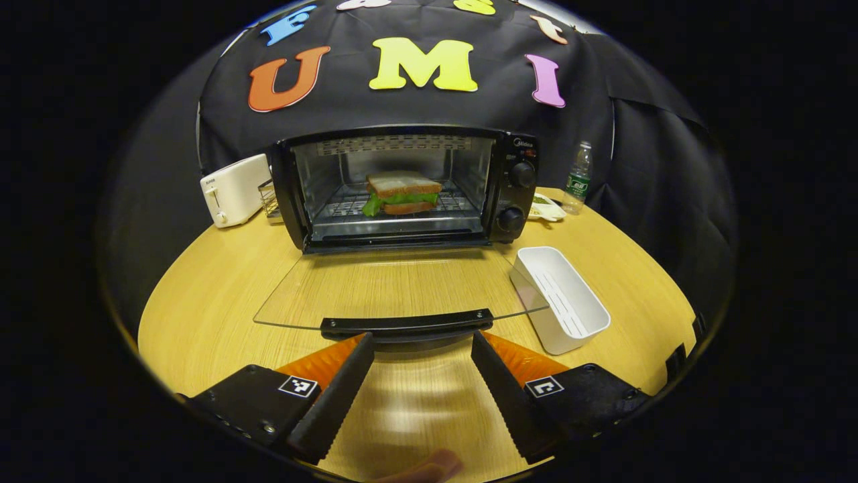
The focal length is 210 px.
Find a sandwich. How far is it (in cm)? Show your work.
Pixel: (403, 192)
Endpoints: (370, 194), (440, 189)
Size in pixels = √((440 − 370)² + (194 − 189)²) = 70 px
Real size ≈ 10.4 cm
Distance from the camera = focal length × real size ÷ size in pixels = 210 × 10.4 ÷ 70 = 31.2 cm
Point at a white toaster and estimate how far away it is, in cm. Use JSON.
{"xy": [251, 170], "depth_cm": 36.5}
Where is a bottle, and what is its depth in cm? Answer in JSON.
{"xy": [579, 173], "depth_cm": 36.9}
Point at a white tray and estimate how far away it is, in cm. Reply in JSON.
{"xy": [546, 279], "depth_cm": 24.1}
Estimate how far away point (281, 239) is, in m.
0.329
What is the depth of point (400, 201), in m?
0.302
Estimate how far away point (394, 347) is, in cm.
15.4
